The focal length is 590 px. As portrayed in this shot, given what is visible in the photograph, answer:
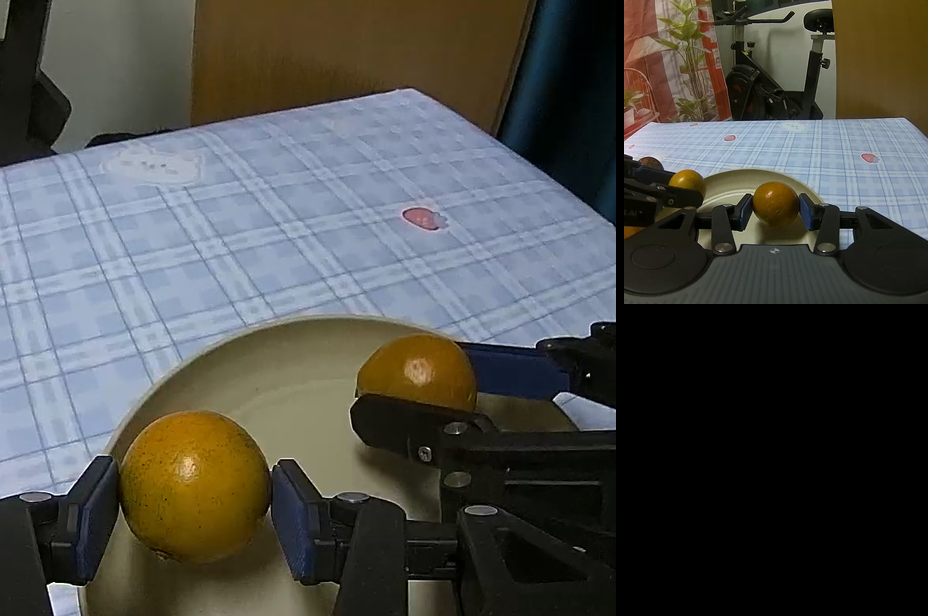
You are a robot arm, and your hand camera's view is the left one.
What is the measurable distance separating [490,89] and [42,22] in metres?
0.62

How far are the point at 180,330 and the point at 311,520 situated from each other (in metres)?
0.16

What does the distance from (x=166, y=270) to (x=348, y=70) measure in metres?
0.33

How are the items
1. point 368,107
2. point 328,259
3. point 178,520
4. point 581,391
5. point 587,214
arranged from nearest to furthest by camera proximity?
point 178,520
point 581,391
point 328,259
point 587,214
point 368,107

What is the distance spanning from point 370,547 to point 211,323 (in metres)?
0.19

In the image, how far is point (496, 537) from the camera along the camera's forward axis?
0.295ft

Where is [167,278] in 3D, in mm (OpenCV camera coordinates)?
(-68, -15, 278)

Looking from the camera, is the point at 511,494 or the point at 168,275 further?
the point at 168,275

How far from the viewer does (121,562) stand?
0.524 feet

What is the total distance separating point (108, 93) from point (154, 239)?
0.92m

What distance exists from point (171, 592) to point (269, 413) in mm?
79

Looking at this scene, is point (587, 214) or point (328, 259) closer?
point (328, 259)

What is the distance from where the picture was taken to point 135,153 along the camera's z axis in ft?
1.18

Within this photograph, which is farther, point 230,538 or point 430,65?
point 430,65

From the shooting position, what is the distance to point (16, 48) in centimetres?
73.1

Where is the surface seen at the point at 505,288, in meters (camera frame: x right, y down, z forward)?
(0.113, -0.011, 0.321)

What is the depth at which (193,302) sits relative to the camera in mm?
270

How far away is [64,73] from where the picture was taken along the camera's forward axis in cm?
101.7

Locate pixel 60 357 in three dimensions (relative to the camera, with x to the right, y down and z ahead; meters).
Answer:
(-0.103, 0.021, 0.230)

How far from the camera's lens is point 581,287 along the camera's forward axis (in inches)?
13.25

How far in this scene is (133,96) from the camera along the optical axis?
1087mm

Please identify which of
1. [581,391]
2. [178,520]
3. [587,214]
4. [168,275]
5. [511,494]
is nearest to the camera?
[178,520]

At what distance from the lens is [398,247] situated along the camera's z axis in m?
0.33
